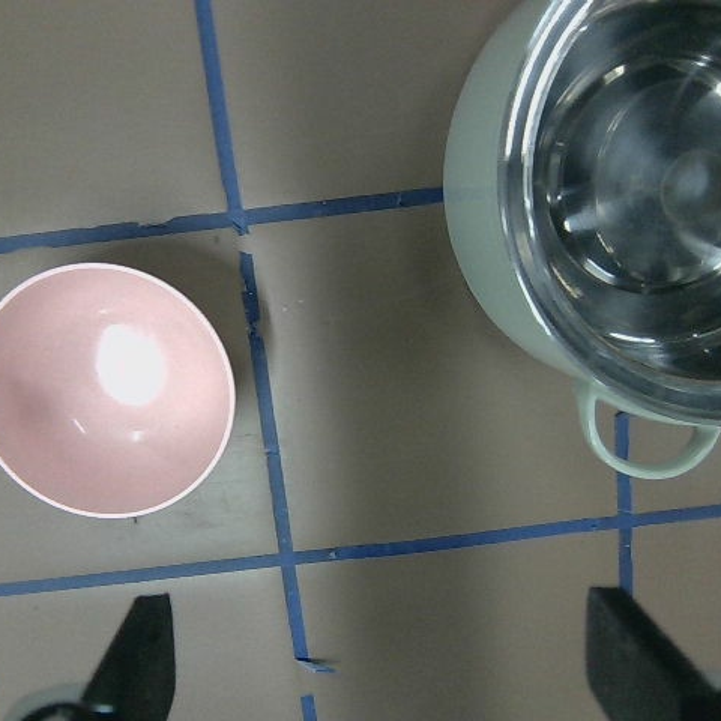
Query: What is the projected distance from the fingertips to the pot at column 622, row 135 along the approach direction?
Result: about 254 millimetres
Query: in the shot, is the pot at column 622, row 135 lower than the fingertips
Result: no
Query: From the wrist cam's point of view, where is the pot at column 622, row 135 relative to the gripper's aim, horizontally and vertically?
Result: right: 160 millimetres and up: 162 millimetres
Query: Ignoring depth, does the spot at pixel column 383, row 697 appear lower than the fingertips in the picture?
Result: yes
